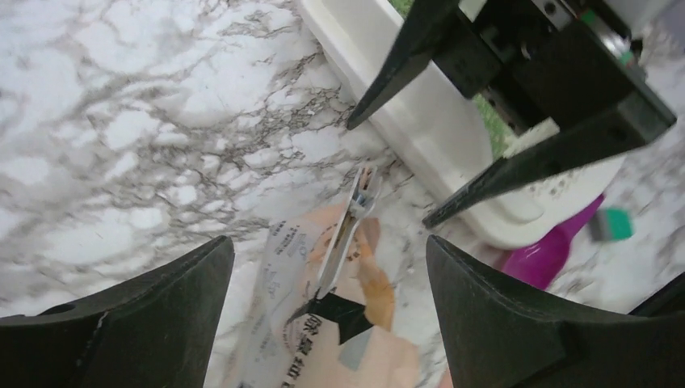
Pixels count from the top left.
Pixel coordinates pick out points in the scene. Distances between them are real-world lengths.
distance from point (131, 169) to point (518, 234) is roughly 40.6 cm
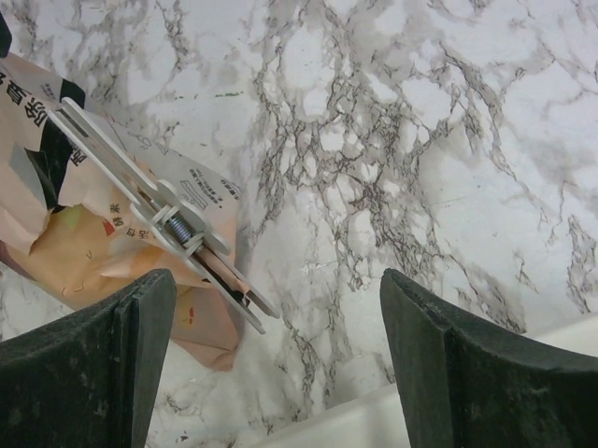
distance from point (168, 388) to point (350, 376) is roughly 13.5 cm
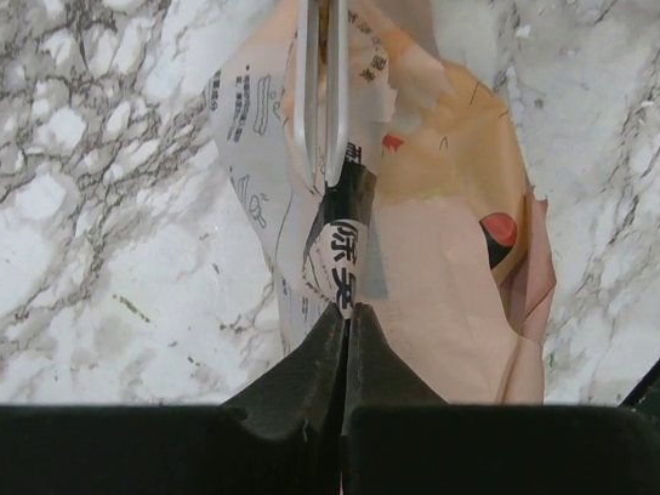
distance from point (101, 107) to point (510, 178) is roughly 23.9 cm
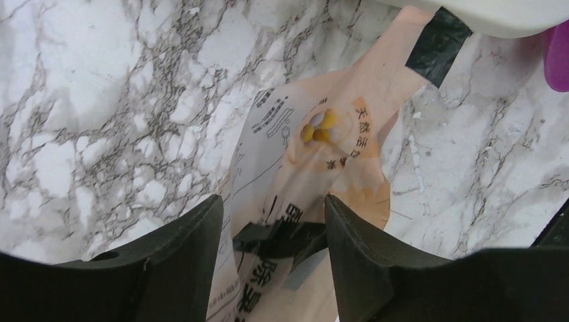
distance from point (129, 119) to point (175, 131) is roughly 4.5 cm
